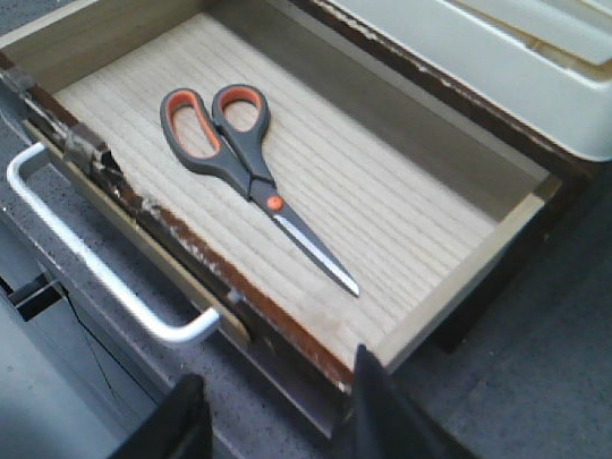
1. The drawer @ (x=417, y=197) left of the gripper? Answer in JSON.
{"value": false}
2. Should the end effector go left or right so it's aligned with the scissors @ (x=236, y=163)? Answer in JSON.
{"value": "left"}
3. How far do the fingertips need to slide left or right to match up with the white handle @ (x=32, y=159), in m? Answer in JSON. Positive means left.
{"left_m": 0.148}
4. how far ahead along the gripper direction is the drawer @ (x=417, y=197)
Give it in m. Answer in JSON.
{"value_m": 0.258}
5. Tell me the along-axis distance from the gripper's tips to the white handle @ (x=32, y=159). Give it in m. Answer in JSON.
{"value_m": 0.233}
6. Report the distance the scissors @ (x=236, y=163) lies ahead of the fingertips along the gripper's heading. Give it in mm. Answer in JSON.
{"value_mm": 264}
